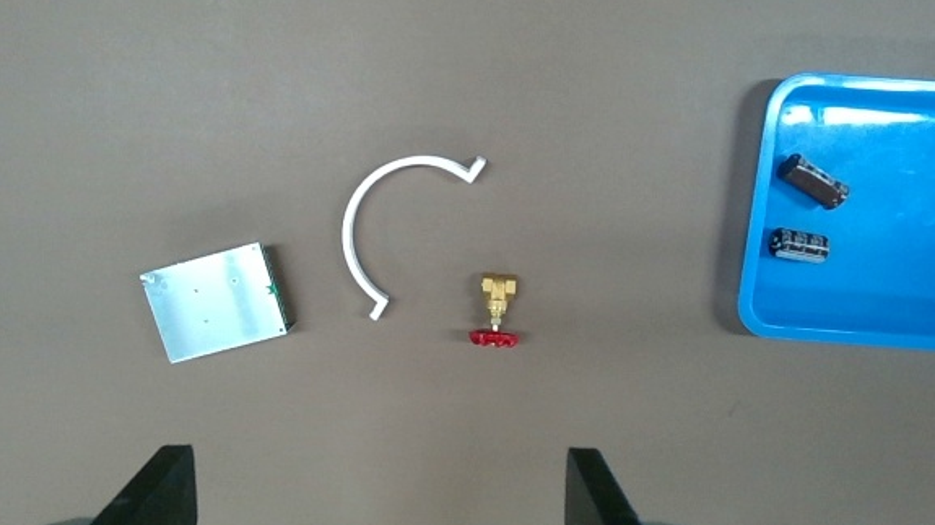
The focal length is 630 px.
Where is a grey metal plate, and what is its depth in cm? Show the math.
Pixel: (217, 301)
Edges: (156, 320), (275, 287)
Apparent size = sqrt((275 - 156)**2 + (320 - 287)**2) = 123 px
Real size ~ 13.0 cm
Distance = focal length * real size / apparent size = 630 * 13.0 / 123 = 66.6 cm
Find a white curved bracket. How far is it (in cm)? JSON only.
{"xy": [467, 173], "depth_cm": 62.8}
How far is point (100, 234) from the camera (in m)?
0.67
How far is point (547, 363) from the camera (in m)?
0.68
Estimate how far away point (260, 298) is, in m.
0.64
